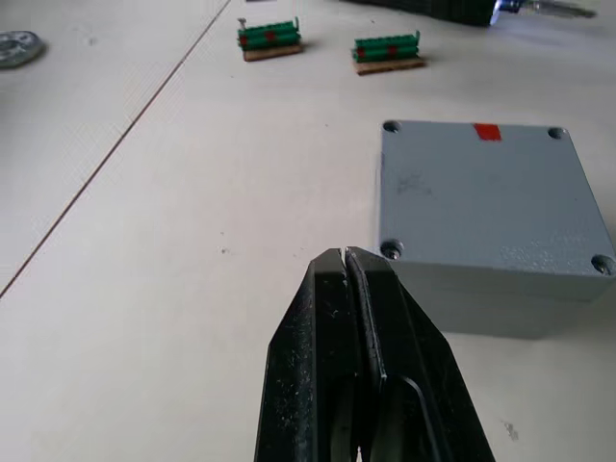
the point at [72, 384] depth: 16.8 centimetres
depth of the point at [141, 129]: 26.1 centimetres
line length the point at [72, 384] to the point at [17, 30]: 34.8 centimetres
